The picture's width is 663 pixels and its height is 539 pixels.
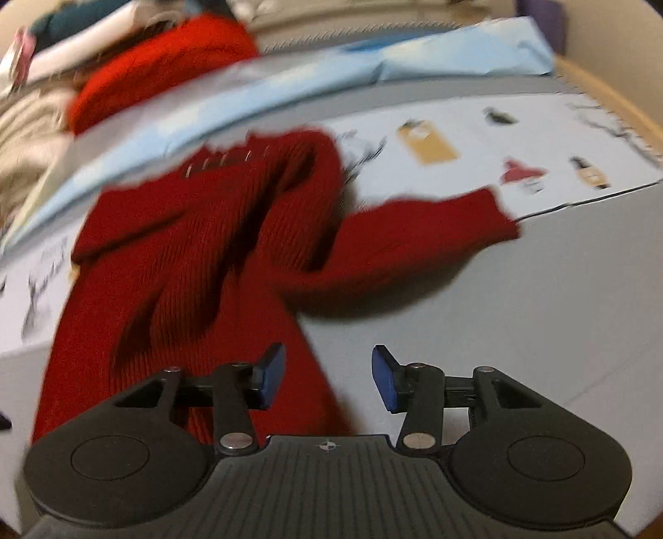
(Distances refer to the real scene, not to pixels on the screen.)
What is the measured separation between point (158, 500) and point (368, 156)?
0.443 metres

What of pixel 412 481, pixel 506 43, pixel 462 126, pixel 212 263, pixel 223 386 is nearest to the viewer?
pixel 412 481

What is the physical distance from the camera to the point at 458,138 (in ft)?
1.345

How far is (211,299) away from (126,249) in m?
0.207

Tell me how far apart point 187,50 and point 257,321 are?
0.701m

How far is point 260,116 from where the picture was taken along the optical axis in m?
0.573

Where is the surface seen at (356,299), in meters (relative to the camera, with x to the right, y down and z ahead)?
(0.026, 0.019, 0.288)

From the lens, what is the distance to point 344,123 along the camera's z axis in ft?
1.590

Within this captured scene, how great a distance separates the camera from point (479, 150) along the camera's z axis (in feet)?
1.262

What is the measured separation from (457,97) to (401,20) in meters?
0.825

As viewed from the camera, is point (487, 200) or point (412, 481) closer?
point (412, 481)

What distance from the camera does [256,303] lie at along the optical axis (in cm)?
28.2

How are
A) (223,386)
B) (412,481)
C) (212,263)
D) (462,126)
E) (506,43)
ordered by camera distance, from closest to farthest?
(412,481) < (223,386) < (212,263) < (462,126) < (506,43)

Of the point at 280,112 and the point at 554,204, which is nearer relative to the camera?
the point at 554,204

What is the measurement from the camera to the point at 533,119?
1.368 ft

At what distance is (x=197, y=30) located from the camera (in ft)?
1.862

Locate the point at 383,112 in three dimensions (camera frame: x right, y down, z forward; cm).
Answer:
(9.7, -29.7, 49.0)

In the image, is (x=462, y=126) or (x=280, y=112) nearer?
(x=462, y=126)

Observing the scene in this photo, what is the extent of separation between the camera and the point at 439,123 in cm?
44.0

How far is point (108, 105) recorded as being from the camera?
0.568 m

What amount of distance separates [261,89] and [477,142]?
0.502 m

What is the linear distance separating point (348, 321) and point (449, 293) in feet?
0.319

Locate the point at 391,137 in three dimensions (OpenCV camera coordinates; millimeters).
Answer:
(95, -219, 436)
